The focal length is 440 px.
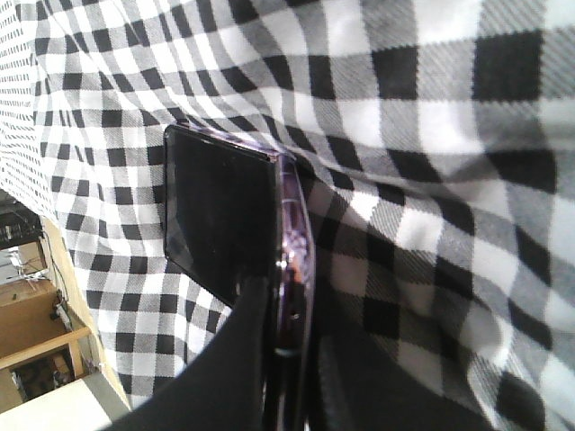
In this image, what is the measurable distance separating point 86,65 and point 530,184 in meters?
0.220

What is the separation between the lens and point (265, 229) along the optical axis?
16.7cm

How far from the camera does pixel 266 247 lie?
169 mm

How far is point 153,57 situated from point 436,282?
0.141 m

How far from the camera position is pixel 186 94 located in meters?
0.168

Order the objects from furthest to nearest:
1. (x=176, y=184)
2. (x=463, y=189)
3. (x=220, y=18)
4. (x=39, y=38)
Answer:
(x=39, y=38) > (x=176, y=184) > (x=220, y=18) > (x=463, y=189)

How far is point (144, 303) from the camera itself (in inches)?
9.37

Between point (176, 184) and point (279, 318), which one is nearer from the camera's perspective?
point (279, 318)

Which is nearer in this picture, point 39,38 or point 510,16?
point 510,16

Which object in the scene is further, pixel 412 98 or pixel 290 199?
pixel 290 199

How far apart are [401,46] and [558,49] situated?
0.026m

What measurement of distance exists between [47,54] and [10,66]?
0.604 m

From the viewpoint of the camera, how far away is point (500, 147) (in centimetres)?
7.7

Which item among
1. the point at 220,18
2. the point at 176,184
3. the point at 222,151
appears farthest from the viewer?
the point at 176,184

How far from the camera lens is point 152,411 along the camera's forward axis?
62 mm

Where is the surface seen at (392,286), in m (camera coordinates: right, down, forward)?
(0.029, 0.020, 0.125)

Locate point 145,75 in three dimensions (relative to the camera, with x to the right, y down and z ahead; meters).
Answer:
(-0.063, -0.062, 0.196)

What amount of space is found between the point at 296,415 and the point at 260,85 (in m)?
0.086

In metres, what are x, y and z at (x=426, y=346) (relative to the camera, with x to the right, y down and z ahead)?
(0.036, 0.034, 0.118)

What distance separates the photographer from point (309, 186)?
145mm

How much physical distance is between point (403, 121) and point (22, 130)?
0.803m

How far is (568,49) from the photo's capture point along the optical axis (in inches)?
2.44

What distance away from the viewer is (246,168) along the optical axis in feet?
0.553
